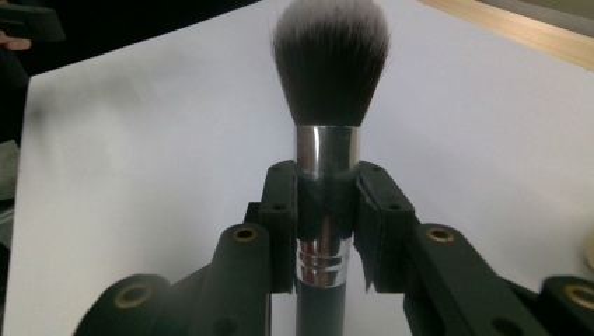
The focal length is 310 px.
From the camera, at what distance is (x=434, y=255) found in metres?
0.061

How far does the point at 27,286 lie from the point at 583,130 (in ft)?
1.392

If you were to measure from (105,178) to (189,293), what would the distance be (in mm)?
255

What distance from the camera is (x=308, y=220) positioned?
0.278 ft

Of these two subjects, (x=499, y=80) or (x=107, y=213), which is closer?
(x=107, y=213)

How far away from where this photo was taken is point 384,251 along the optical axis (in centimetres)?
7.3

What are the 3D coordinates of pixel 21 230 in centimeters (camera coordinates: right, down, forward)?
(-22.0, 5.1, 24.3)

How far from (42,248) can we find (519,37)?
52.6cm

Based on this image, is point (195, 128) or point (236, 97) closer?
point (195, 128)

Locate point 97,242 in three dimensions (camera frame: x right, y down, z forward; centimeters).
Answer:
(-14.9, 5.7, 22.6)

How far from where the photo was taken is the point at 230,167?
0.853ft

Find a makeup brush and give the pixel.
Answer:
(328, 105)

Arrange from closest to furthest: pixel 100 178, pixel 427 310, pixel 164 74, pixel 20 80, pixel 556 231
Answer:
pixel 427 310, pixel 556 231, pixel 100 178, pixel 20 80, pixel 164 74

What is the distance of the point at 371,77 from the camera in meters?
0.069

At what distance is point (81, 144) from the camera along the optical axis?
30.6 cm

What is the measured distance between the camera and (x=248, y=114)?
0.304m

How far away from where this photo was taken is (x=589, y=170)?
0.695 ft

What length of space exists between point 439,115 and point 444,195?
0.279 ft
